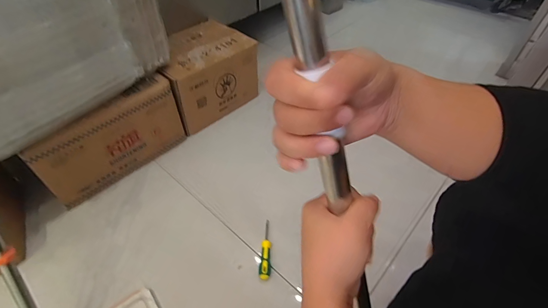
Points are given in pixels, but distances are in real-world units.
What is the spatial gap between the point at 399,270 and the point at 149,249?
61.7 centimetres

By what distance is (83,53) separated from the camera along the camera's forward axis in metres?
0.651

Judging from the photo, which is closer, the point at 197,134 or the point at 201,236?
the point at 201,236

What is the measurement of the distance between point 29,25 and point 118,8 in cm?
18.3

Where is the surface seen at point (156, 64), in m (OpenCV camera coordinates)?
(-0.330, -0.251, 0.852)

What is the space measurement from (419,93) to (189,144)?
88.8 centimetres

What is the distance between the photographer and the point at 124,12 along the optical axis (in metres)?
0.704

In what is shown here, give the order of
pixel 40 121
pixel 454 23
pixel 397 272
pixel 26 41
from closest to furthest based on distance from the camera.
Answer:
1. pixel 26 41
2. pixel 40 121
3. pixel 397 272
4. pixel 454 23

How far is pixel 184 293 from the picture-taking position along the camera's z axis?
27.46 inches

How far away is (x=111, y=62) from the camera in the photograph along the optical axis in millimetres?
709

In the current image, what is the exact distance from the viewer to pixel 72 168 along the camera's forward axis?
0.759 meters

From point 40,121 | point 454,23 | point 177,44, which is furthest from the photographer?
point 454,23

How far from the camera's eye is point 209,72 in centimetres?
94.9

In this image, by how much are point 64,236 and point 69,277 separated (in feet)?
0.414

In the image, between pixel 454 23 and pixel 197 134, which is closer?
pixel 197 134

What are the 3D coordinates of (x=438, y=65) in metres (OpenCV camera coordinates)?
(0.877, -0.472, 1.624)

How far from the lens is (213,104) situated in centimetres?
103.6

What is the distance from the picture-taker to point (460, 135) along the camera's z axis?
9.93 inches

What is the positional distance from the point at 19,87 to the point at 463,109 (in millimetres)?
747

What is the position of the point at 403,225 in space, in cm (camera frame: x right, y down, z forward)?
(33.1, 18.3, 77.8)

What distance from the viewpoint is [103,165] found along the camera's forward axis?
82.7 cm

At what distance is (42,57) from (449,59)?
1734 millimetres
